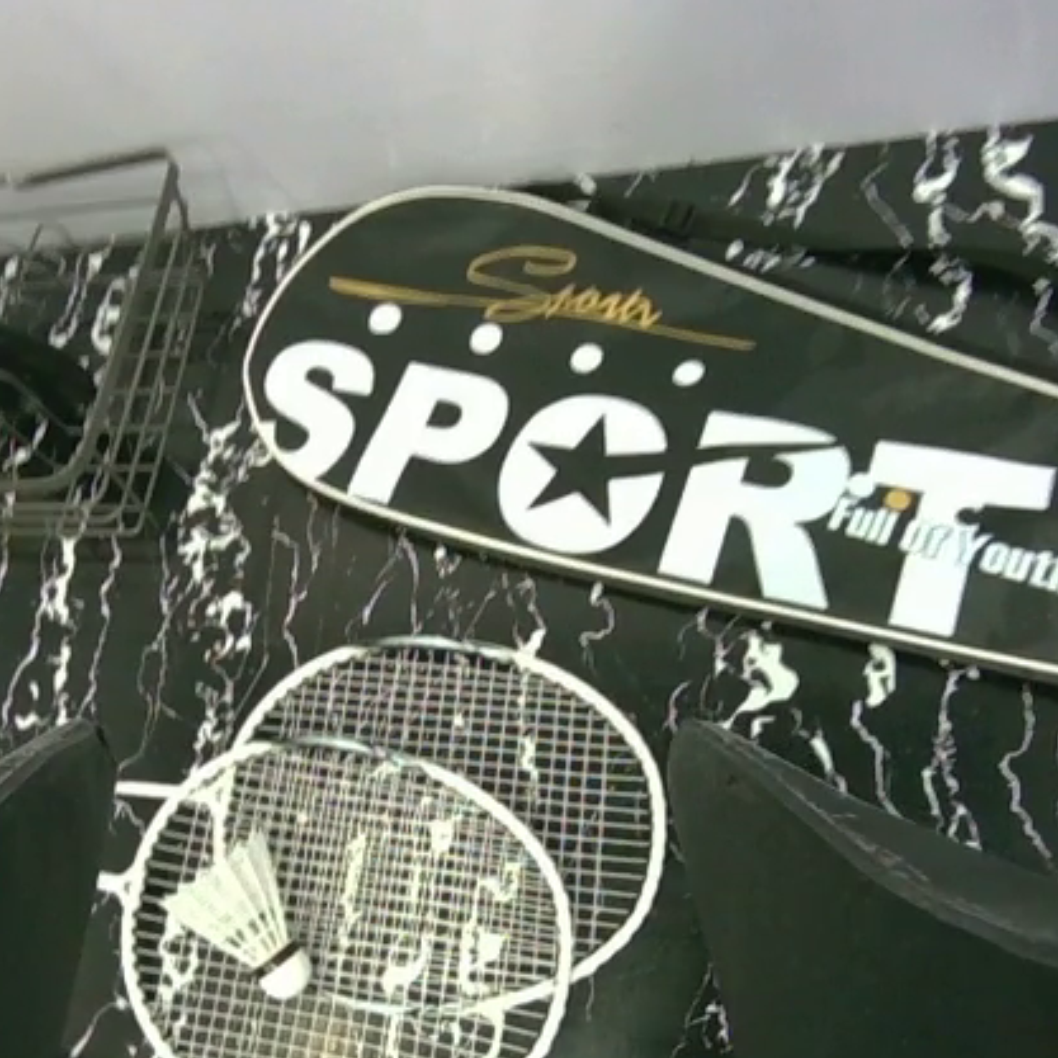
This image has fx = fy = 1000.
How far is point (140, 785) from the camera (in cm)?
58.7
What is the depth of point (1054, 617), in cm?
46.7
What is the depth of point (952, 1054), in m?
0.074
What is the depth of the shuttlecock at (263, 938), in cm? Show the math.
True span ~ 7.8 cm
Endpoints: (208, 865), (301, 989)
Apparent span = sqrt((301 - 208)**2 + (989 - 865)**2) = 155 px
Distance = focal length * true span / apparent span = 1000 * 7.8 / 155 = 50.3 cm
